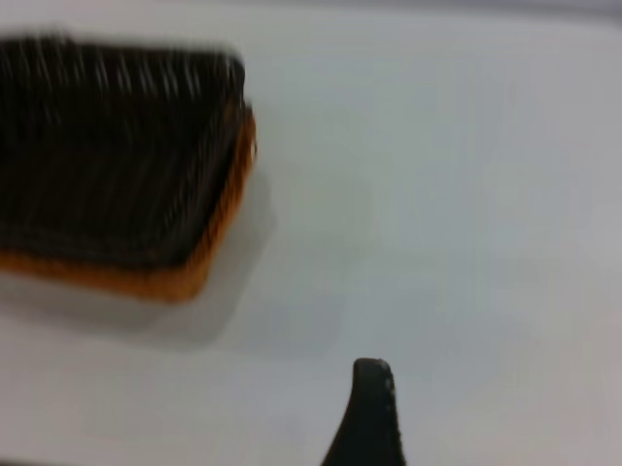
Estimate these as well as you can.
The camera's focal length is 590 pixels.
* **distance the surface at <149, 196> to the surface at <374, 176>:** 21.5 centimeters
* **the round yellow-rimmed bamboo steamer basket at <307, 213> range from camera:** not in frame
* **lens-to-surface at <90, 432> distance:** 45.9 centimeters
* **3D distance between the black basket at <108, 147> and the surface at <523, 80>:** 43.6 centimeters
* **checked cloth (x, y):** not in the image
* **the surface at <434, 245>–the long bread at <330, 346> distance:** can't see any long bread
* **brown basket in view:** YES
